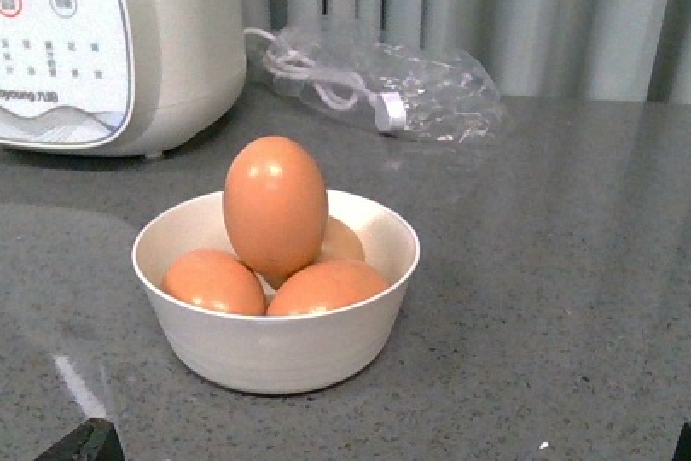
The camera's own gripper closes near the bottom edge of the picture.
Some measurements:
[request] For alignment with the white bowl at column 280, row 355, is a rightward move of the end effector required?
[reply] Nope
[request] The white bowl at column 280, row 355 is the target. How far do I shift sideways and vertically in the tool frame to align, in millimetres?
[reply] Left 27 millimetres, down 79 millimetres
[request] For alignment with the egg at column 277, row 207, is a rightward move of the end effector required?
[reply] Nope
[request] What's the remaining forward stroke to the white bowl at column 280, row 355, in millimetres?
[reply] 131 millimetres
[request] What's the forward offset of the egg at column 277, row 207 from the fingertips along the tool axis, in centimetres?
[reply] 17.0 centimetres
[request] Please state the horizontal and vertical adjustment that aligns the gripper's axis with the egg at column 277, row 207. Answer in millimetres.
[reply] Left 29 millimetres, down 36 millimetres
